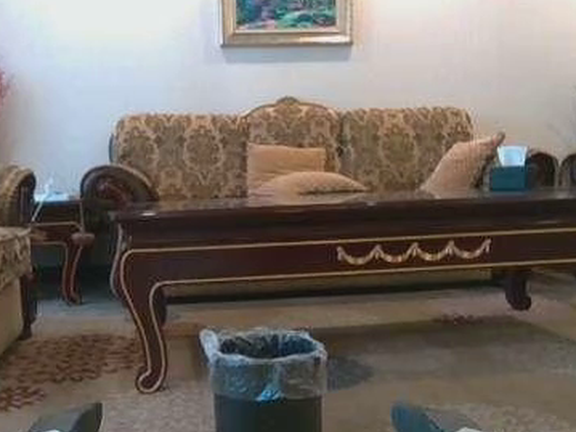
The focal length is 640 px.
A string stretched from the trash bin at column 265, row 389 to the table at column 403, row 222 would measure 0.9 meters.
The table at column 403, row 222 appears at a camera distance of 1.9 meters.
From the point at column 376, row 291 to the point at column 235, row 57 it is 1.7 meters.
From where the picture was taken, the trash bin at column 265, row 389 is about 1.1 meters away.
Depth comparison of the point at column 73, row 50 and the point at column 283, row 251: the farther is the point at column 73, row 50.
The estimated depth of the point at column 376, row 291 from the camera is 3.2 meters.
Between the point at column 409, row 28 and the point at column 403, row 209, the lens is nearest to the point at column 403, row 209.
